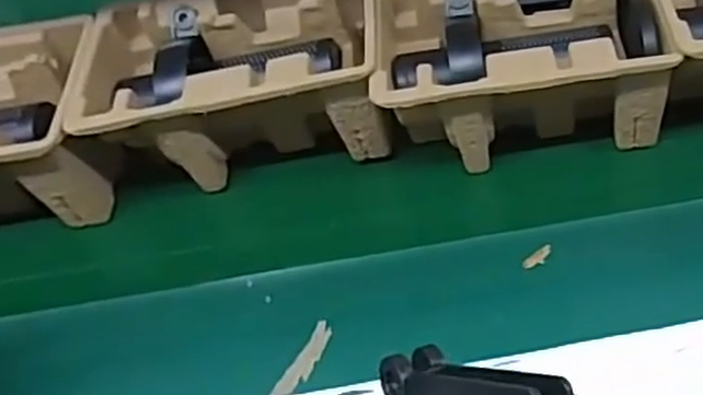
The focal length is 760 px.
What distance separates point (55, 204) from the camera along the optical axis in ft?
2.145

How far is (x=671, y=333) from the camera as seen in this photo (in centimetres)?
45.6

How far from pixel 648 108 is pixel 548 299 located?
0.164 m

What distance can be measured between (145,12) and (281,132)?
0.147 meters

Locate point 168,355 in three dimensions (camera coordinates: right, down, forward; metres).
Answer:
(-0.120, 0.106, 0.576)

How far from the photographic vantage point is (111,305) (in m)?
0.605

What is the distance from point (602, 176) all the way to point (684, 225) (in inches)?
4.03

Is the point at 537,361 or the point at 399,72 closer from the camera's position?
the point at 537,361

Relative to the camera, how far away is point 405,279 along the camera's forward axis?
0.556m

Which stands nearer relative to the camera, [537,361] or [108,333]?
[537,361]

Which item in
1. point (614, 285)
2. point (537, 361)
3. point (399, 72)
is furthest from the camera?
point (399, 72)

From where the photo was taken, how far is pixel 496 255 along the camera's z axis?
549 millimetres

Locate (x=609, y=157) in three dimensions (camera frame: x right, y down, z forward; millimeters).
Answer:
(213, -33, 608)

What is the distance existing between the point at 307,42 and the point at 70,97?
6.86 inches

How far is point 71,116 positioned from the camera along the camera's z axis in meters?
0.600

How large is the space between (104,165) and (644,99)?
44.5 centimetres

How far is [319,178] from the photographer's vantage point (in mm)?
683

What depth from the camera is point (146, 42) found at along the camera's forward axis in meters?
0.681

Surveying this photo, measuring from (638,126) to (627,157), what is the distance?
4.3cm

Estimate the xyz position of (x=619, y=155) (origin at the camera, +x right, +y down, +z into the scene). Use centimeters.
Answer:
(22.1, -3.3, 60.5)

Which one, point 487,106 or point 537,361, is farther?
point 487,106

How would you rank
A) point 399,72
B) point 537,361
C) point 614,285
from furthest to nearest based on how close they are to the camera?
point 399,72, point 614,285, point 537,361

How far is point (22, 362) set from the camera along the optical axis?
1.969 ft
